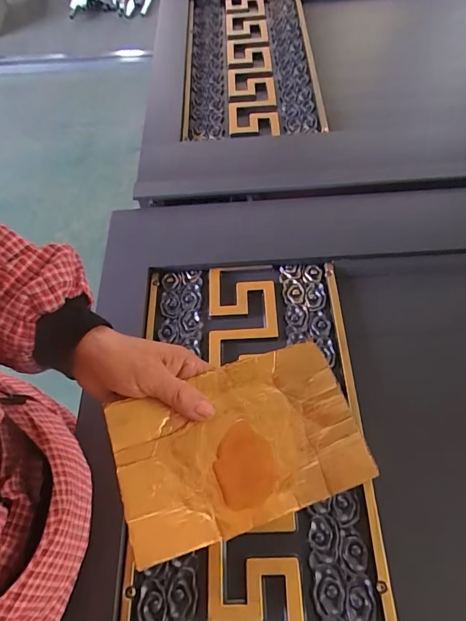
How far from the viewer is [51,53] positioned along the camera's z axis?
1.829 metres

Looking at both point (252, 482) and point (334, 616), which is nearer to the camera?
point (252, 482)

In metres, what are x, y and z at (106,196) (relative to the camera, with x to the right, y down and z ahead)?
(-0.583, -0.523, 1.899)

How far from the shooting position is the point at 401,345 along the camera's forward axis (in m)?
0.537

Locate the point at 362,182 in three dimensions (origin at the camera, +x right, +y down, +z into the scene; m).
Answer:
(0.201, -0.198, 0.641)

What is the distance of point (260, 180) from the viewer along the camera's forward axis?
66.2 centimetres

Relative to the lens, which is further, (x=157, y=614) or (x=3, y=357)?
(x=157, y=614)

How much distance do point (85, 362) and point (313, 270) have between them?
386 mm

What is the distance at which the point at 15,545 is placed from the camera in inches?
12.49

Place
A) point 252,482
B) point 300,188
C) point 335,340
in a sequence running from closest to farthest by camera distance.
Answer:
point 252,482 < point 335,340 < point 300,188

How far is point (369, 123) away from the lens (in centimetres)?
70.7

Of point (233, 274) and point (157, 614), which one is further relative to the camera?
point (233, 274)

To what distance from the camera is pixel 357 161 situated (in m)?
0.652

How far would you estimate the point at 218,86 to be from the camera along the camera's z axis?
838 mm

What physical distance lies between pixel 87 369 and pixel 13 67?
6.597 feet

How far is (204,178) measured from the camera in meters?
0.679

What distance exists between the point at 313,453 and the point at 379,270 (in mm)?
369

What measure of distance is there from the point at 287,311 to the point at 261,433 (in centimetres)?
29.2

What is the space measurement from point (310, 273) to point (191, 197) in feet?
0.746

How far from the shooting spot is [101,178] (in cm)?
188.0

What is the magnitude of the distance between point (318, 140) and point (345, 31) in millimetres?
418

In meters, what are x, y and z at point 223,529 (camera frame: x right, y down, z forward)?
(-0.006, 0.144, 0.272)

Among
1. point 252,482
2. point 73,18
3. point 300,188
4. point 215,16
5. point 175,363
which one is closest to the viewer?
point 252,482
